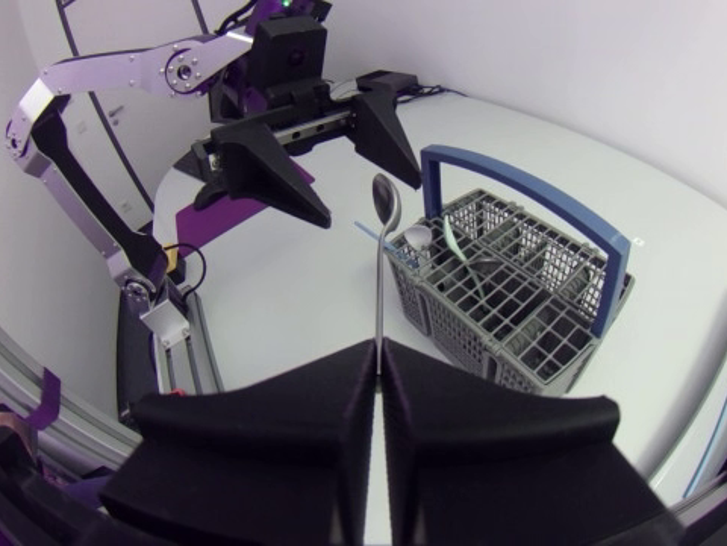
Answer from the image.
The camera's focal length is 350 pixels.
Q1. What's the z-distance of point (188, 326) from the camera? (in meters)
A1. approx. 0.465 m

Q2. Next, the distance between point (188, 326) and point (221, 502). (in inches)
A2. approx. 19.7 in

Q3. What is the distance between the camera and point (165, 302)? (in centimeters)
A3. approx. 43.4 cm

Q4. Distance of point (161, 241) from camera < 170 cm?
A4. yep

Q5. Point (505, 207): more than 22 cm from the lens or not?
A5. yep

